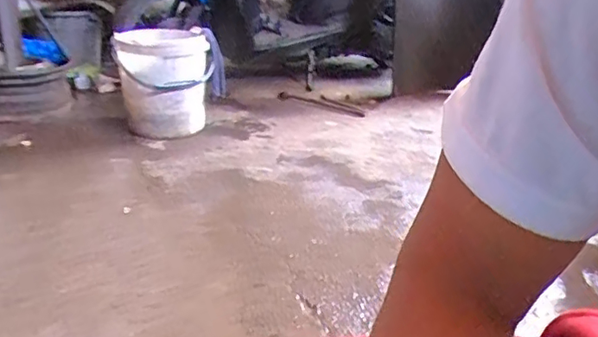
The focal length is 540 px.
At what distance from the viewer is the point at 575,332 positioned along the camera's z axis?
472mm

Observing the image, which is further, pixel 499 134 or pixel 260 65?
pixel 260 65

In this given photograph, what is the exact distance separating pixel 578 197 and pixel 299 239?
98.7 centimetres

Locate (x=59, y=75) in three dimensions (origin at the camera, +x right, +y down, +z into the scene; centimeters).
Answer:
(-86.9, -33.7, 195.4)

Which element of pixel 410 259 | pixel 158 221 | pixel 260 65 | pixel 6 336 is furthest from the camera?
pixel 260 65

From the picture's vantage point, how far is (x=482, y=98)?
29.0 centimetres

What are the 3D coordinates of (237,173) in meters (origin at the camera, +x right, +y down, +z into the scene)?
(-0.167, 0.013, 1.456)

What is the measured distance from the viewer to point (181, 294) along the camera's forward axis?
1020 millimetres

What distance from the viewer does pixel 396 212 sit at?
137.2 cm

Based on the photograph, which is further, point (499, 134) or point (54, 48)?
point (54, 48)

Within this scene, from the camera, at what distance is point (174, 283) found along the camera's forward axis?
1042 millimetres

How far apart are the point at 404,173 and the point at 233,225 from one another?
1.865 ft

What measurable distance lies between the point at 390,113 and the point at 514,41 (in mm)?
1803

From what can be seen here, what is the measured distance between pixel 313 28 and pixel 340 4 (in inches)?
12.46

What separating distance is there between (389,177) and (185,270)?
0.704 meters

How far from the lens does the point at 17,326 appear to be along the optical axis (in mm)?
910

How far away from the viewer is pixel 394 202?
1417mm

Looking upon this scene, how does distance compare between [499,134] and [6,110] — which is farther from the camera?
[6,110]

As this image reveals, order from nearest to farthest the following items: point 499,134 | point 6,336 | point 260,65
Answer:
point 499,134 < point 6,336 < point 260,65

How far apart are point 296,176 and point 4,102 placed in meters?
1.017

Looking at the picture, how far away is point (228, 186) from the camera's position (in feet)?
4.639

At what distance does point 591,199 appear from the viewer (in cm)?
26.2

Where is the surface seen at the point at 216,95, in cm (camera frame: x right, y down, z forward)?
(-28.2, -25.0, 184.5)
